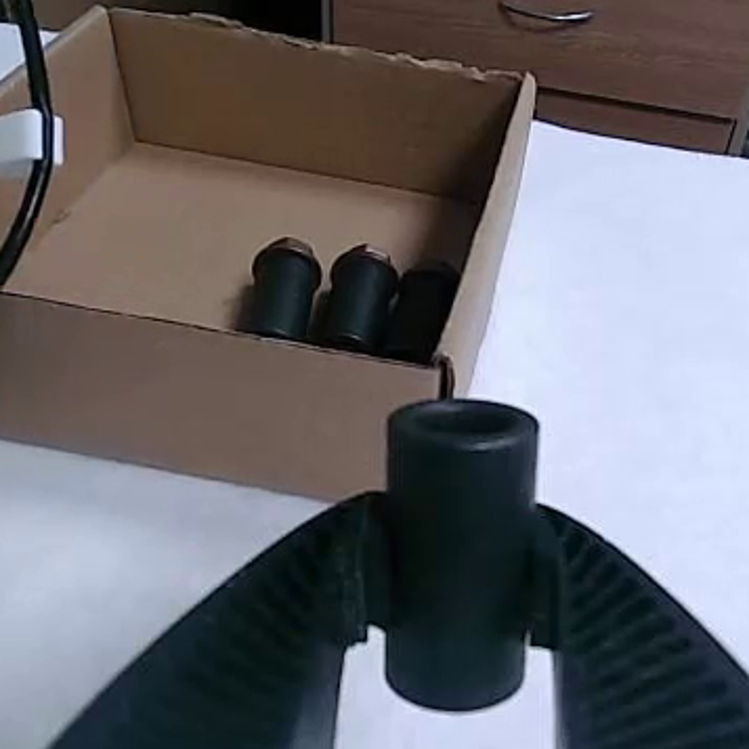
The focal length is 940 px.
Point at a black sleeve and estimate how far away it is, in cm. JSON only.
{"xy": [460, 481], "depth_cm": 11.9}
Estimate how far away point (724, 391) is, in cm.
30.3
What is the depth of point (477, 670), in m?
0.13
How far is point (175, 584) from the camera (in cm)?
22.8
